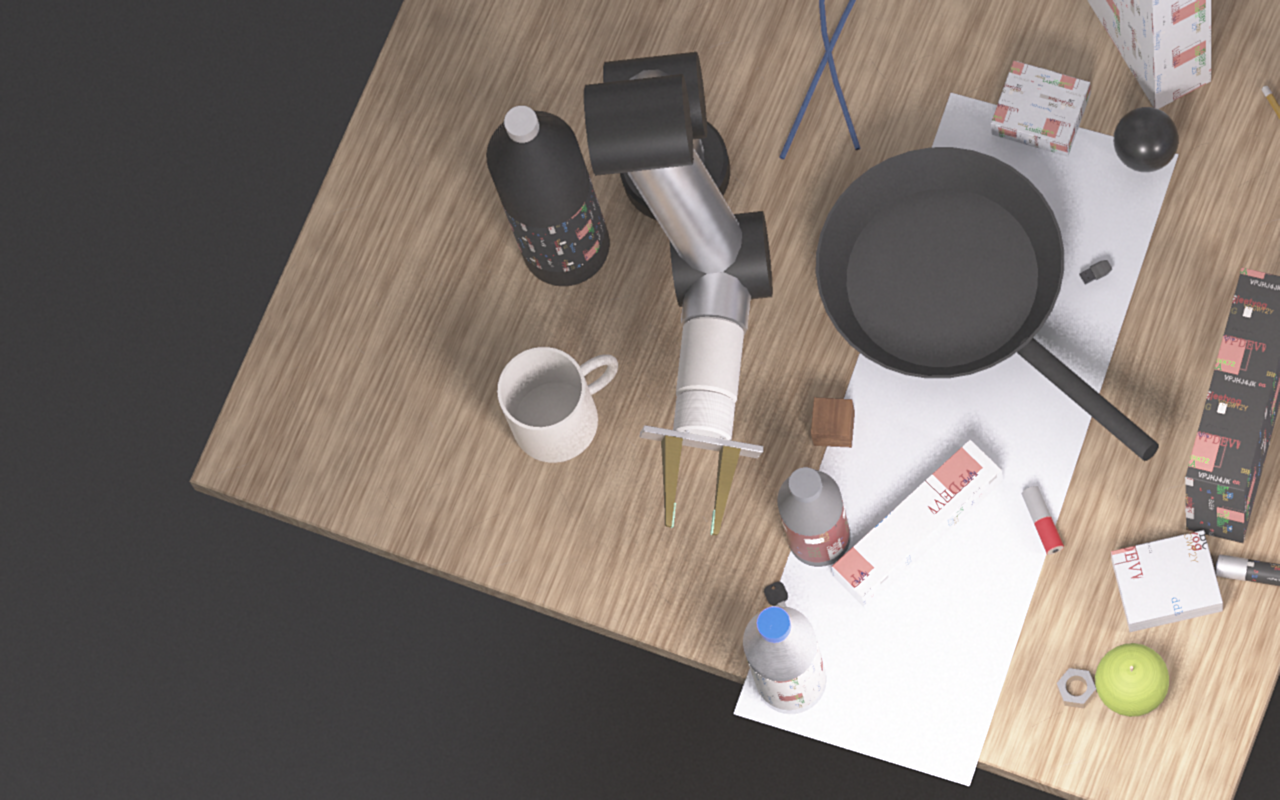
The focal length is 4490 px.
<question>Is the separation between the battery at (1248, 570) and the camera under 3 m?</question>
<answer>nope</answer>
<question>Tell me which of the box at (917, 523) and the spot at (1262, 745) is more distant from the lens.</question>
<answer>spot at (1262, 745)</answer>
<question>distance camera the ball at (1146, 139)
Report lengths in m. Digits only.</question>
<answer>4.32</answer>
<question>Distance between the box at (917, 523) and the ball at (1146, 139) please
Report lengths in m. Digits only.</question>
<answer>0.44</answer>
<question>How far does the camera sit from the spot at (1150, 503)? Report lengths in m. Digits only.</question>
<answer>4.26</answer>
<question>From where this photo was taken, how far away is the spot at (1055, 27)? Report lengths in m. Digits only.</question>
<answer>4.44</answer>
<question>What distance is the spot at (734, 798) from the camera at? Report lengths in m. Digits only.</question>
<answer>5.13</answer>
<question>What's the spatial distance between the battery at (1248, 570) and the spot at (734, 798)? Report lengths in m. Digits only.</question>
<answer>1.07</answer>
